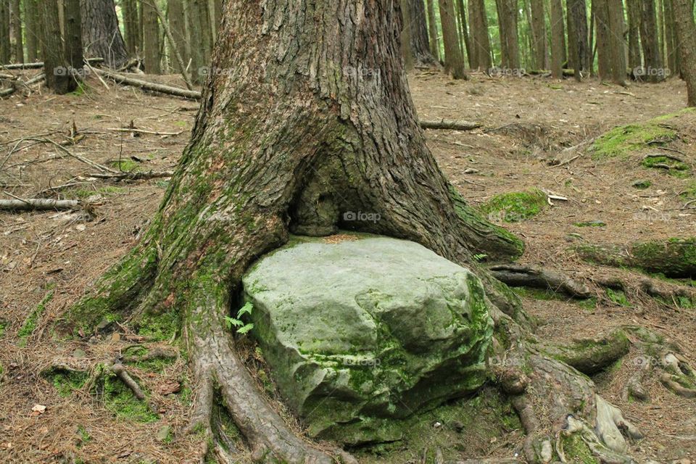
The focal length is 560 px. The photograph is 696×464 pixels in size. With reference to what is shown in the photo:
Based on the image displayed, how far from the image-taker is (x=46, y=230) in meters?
5.39

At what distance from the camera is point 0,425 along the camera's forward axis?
2.97m

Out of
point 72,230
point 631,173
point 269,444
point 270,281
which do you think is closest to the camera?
point 269,444

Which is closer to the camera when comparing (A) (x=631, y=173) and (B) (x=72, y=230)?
(B) (x=72, y=230)

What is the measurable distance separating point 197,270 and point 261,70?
150cm

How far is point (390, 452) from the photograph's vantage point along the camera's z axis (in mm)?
3359

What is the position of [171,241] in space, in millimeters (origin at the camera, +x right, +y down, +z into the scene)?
(-1248, 64, 3977)

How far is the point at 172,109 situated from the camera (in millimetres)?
10695

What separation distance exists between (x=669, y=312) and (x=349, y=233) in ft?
10.4

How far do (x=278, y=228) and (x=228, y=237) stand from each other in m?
0.38

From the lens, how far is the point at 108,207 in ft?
19.3

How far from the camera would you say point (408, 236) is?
4.46m

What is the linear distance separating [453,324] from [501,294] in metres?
1.25

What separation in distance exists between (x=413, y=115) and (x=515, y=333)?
1922 mm

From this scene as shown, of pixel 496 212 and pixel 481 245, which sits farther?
pixel 496 212

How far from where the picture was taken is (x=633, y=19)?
18.4 meters

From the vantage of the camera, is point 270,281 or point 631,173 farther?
point 631,173

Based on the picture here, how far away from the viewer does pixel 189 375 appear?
3.44m

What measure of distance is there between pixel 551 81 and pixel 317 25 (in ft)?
44.9

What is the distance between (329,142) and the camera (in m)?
4.15

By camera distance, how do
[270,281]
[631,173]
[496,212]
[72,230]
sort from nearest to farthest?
[270,281] → [72,230] → [496,212] → [631,173]

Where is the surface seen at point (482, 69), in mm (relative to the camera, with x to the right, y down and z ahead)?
(4102, -4964, 17156)

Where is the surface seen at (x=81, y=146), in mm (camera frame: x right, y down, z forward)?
(-3804, -1216, 8031)
